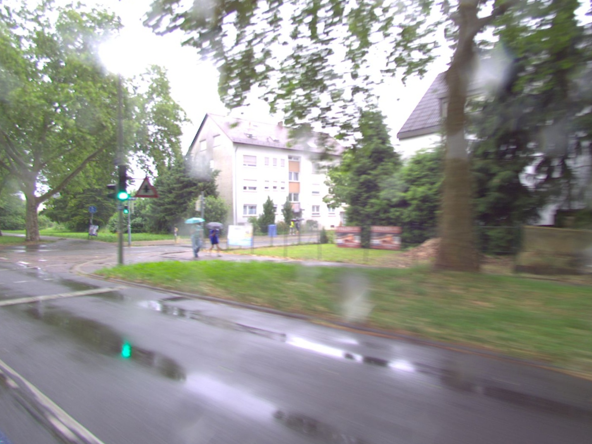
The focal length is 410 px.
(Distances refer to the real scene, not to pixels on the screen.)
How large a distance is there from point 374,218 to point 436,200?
169 inches

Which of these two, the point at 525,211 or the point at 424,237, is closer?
the point at 525,211

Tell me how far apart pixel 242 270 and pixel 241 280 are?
1890mm

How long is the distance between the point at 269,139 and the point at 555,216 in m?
39.3

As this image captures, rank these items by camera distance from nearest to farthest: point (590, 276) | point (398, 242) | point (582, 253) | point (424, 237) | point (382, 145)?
point (590, 276), point (582, 253), point (398, 242), point (424, 237), point (382, 145)

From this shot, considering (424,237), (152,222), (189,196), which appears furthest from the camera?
(152,222)

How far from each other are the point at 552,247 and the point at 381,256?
7.65m

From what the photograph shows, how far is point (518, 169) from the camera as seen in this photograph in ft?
52.3

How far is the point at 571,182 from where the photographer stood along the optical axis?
1687 centimetres

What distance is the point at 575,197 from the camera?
15749 mm

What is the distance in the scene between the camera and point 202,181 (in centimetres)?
4330

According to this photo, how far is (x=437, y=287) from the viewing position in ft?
24.5

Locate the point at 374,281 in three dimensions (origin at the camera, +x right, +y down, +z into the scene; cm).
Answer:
(164, 120, 854)

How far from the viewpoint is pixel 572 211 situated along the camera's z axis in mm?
15877

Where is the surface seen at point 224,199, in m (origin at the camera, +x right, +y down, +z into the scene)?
(-8.43, -2.61, 48.64)

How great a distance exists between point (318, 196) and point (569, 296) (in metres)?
48.5

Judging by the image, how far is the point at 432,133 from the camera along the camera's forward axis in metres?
25.4

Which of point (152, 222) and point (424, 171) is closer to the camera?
point (424, 171)

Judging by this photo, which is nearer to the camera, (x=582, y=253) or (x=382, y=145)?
(x=582, y=253)

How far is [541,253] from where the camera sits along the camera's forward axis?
43.8 feet

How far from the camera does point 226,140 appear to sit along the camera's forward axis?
157 ft

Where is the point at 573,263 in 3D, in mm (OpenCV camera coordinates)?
(8523, 1236, 12381)

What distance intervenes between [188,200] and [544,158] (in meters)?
34.4
